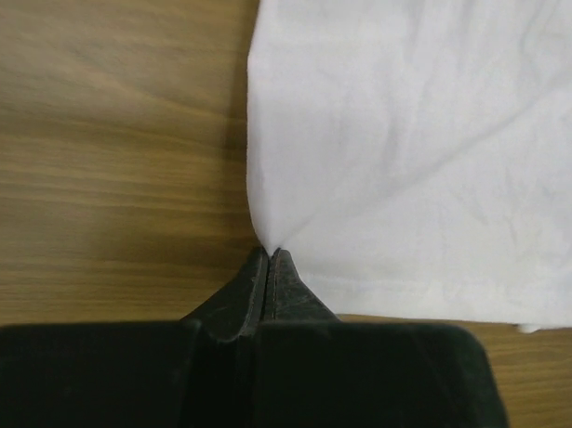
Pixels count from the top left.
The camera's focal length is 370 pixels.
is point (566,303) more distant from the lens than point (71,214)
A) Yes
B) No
A

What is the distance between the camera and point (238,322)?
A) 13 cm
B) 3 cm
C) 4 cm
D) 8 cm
D

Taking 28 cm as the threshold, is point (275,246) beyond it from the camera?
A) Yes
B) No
B

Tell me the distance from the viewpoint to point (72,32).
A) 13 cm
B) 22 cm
A

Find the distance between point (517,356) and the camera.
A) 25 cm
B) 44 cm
A

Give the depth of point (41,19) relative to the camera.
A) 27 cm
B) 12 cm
B

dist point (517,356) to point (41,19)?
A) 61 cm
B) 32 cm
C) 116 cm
B

